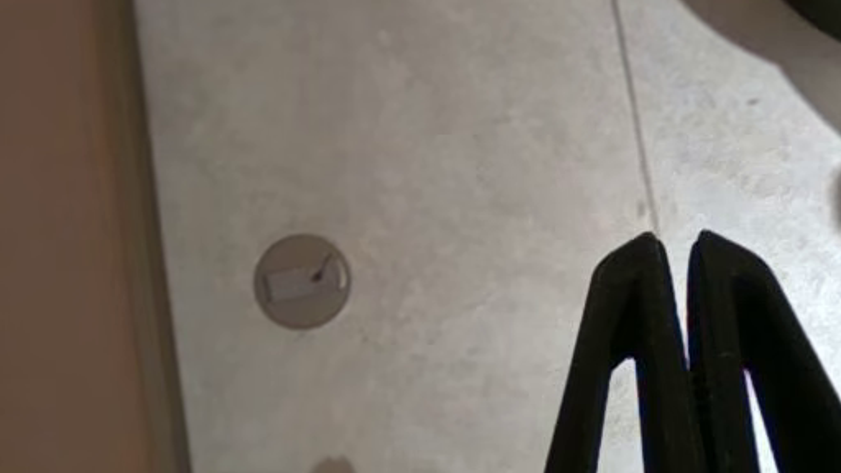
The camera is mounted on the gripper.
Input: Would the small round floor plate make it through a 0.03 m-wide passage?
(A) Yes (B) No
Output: B
